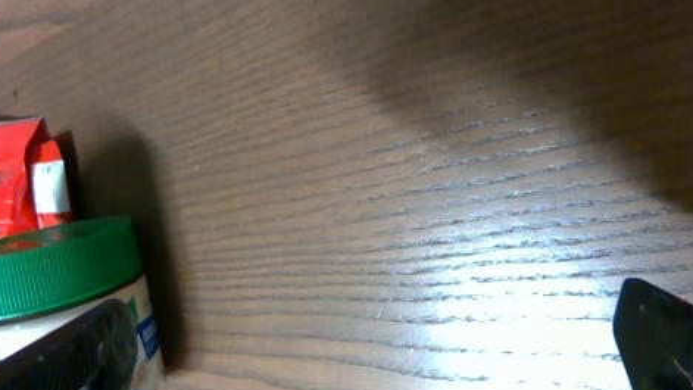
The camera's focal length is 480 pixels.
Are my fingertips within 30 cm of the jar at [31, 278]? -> yes
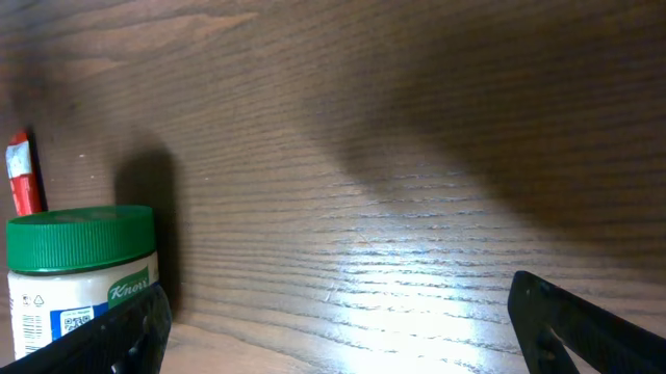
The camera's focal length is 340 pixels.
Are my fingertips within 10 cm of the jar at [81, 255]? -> no
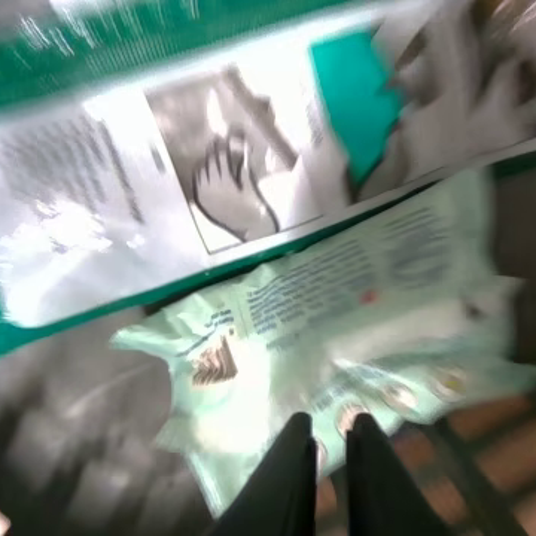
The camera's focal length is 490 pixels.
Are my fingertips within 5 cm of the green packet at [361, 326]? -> no
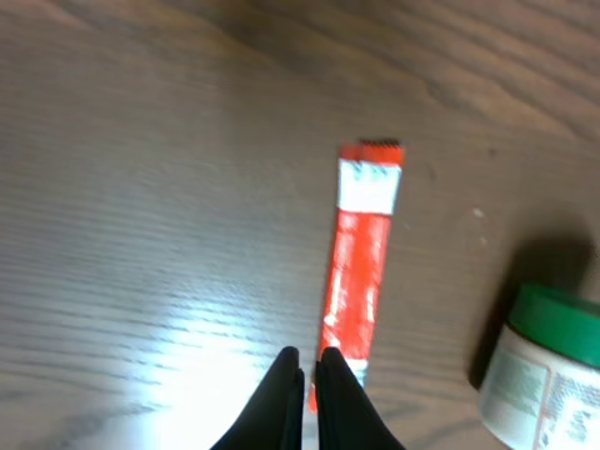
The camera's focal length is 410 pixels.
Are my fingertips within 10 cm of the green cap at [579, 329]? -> no
